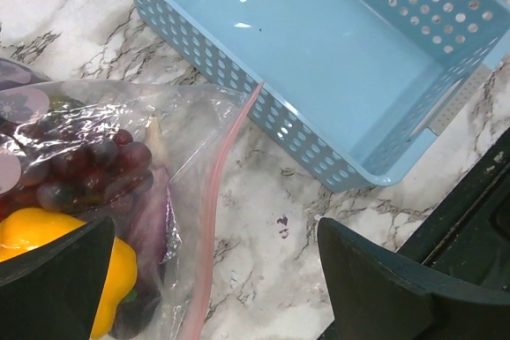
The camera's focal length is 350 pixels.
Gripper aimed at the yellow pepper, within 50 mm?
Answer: no
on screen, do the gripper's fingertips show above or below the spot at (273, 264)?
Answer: above
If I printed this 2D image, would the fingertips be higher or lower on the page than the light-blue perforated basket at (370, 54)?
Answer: lower
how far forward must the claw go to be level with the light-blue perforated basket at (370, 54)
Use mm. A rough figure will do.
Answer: 254
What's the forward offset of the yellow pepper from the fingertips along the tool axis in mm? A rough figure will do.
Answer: 20
